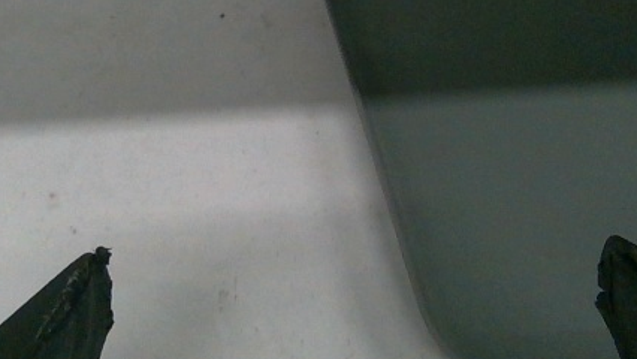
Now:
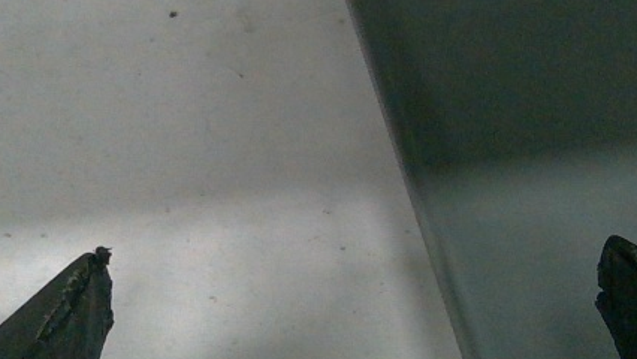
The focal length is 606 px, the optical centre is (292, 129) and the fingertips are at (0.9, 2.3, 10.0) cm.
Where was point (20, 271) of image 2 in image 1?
[134, 134]
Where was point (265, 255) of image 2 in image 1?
[273, 133]
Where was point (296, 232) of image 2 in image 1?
[291, 124]
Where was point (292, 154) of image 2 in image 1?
[291, 88]
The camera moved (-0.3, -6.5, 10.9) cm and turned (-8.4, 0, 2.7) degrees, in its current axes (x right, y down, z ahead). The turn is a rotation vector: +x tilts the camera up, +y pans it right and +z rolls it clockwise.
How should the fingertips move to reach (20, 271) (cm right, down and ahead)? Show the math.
Match in image 1: (134, 134)
Lens distortion: small
With the camera's turn undone = (134, 134) rotated by (8.4, 0, -2.7) degrees = (131, 52)
Shift in y = 52 - 271 = -219 px
Pixels from centre = 52 - 129 = -77 px
Depth = (focal length × move down - pixels from centre × move ahead) / shift = (606 × (-6.5) - (-77) × 10.9) / (-219) = (-3939 - (-839.3)) / (-219) = -3099.7 / (-219) = 14.2 cm
Right of the camera = (x - centre x) × depth / focal length = (20 - 292) × 14.2 / 606 = -6.4 cm
Down from the camera = (y - centre y) × depth / focal length = (271 - 129) × 14.2 / 606 = 3.3 cm
Offset = (right, down, depth) - fingertips = (-6.4, 3.3, 14.2) - (0.9, 2.3, 10.0) = (-7.3, 1.0, 4.2) cm
Between the fingers? no
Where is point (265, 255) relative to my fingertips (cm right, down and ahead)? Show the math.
Match in image 1: (273, 133)
Lens distortion: small
With the camera's turn undone = (273, 133) rotated by (8.4, 0, -2.7) degrees = (271, 45)
Shift in y = 45 - 255 = -210 px
Pixels from centre = 45 - 129 = -84 px
Depth = (focal length × move down - pixels from centre × move ahead) / shift = (606 × (-6.5) - (-84) × 10.9) / (-210) = (-3939 - (-915.6)) / (-210) = -3023.4 / (-210) = 14.4 cm
Right of the camera = (x - centre x) × depth / focal length = (265 - 292) × 14.4 / 606 = -0.6 cm
Down from the camera = (y - centre y) × depth / focal length = (255 - 129) × 14.4 / 606 = 3.0 cm
Offset = (right, down, depth) - fingertips = (-0.6, 3.0, 14.4) - (0.9, 2.3, 10.0) = (-1.5, 0.7, 4.4) cm
Between the fingers? no
